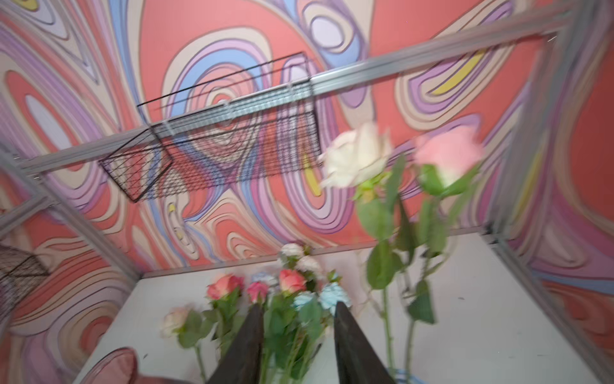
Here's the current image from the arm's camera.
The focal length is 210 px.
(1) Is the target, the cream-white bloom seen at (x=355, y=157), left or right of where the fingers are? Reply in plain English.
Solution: Relative to the end effector, the cream-white bloom seen at (x=355, y=157) falls on the right.
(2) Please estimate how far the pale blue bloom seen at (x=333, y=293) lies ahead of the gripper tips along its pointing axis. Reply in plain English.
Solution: Moving straight along its axis, the tool tip reaches the level of the pale blue bloom seen at (x=333, y=293) after 0.244 metres.
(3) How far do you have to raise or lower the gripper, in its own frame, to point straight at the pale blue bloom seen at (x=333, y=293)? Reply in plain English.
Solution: The TCP, moving up or down in the gripper's frame to center on the pale blue bloom seen at (x=333, y=293), needs to go 0.289 metres down.
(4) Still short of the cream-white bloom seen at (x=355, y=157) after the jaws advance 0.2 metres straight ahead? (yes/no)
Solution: No.
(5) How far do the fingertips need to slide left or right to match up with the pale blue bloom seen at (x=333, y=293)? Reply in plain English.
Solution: In the left-right direction, the pale blue bloom seen at (x=333, y=293) is displaced from the claw by 0.084 metres right.
